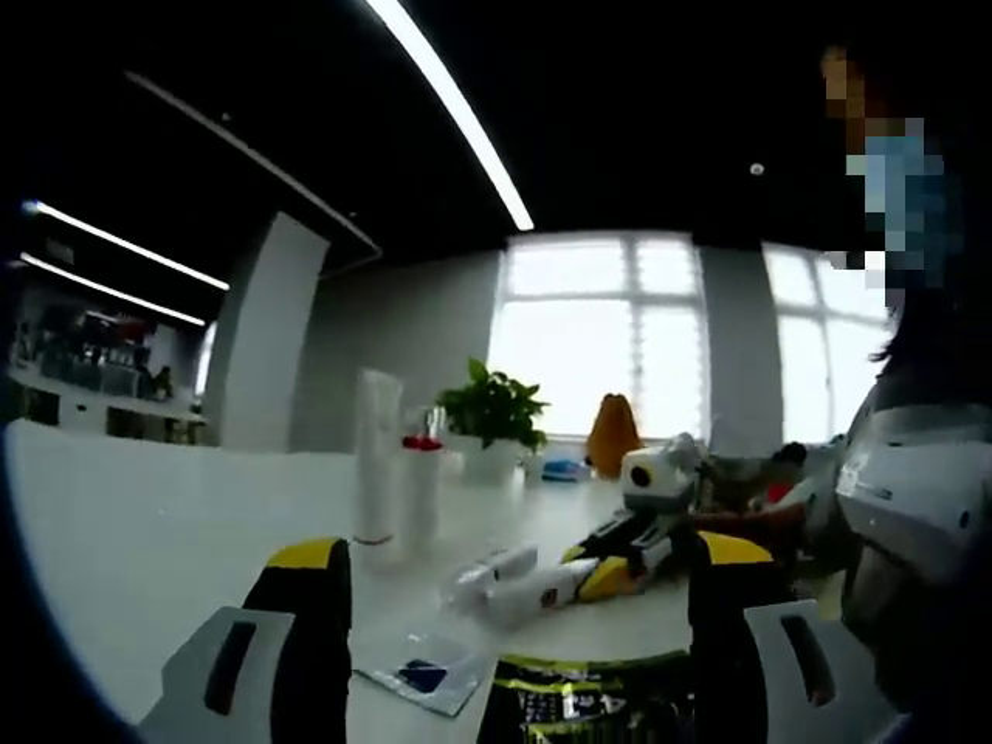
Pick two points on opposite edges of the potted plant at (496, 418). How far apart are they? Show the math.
Real size ~ 38.9 cm
Edge pixels: (472, 358), (515, 464)
Size in pixels = sqrt((515 - 472)**2 + (464 - 358)**2) = 114 px
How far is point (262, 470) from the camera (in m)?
0.571
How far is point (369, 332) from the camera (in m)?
3.193
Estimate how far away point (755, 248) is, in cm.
210.6
